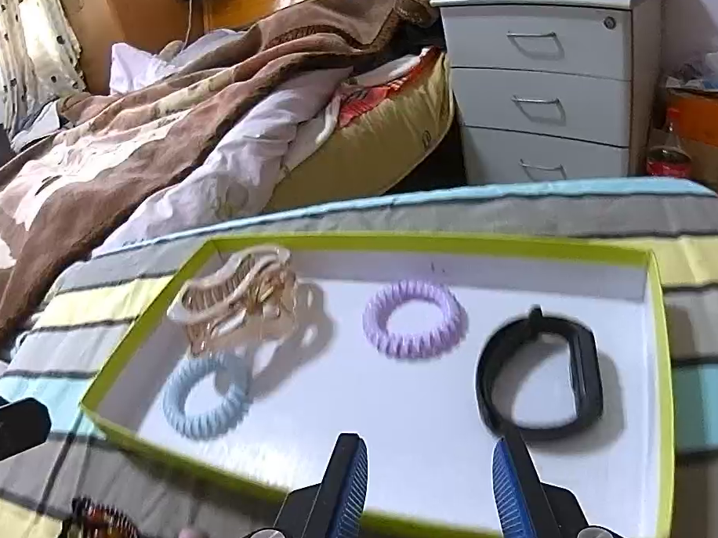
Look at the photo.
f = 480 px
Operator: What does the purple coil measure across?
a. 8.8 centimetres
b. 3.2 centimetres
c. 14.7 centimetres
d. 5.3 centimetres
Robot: d.
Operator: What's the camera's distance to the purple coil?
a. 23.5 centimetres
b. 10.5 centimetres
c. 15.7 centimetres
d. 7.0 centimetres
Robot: a.
